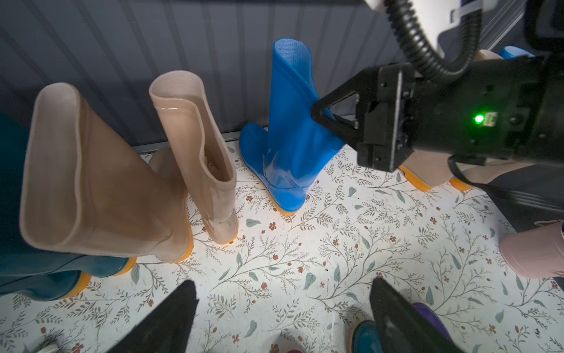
To place the beige boot at (x=206, y=164) at the dark teal rain boot at (x=61, y=284), the robot would have to move it horizontally to the left in the image.
For the bright blue rubber rain boot at (x=286, y=155) to get to the dark teal rain boot at (x=61, y=284), it must be dragged across the image to the left.
Sliding the dark teal rain boot at (x=61, y=284) over to the bright blue rubber rain boot at (x=286, y=155) would move it in the image in this vertical direction: up.
Pushing the beige boot at (x=206, y=164) to the bright blue rubber rain boot at (x=286, y=155) moves it, in depth from the camera, farther
